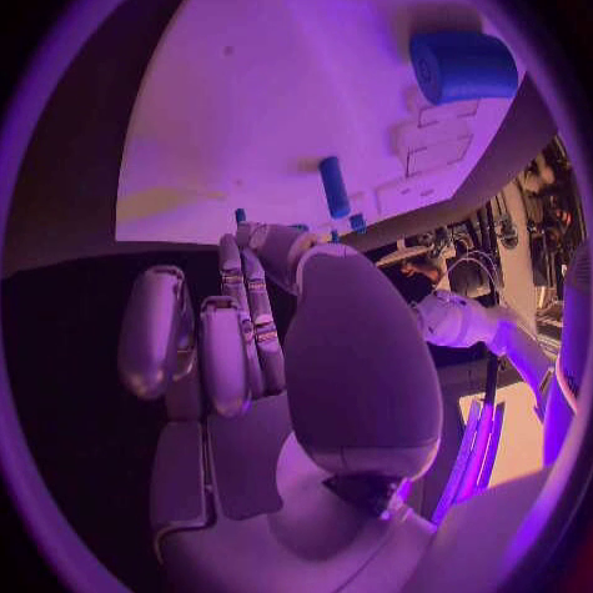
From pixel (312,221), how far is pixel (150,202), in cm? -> My estimate is 22.0 cm.
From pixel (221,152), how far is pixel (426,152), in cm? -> My estimate is 16.6 cm.
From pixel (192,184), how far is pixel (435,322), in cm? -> My estimate is 42.6 cm.
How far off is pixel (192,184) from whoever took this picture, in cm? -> Depth: 11.1 cm.
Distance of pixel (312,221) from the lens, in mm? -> Looks like 258 mm.
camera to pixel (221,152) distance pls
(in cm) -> I'd say 9.5 cm.
